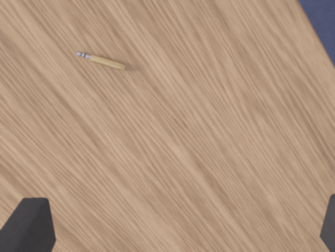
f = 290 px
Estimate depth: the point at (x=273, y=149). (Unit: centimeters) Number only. 28.7
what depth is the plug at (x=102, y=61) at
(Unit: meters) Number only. 0.256
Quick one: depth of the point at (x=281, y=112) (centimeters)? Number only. 27.5
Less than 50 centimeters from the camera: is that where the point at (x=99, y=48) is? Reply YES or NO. YES
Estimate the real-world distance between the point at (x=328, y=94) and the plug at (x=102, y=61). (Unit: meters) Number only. 0.209
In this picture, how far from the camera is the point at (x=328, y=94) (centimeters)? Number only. 26.9
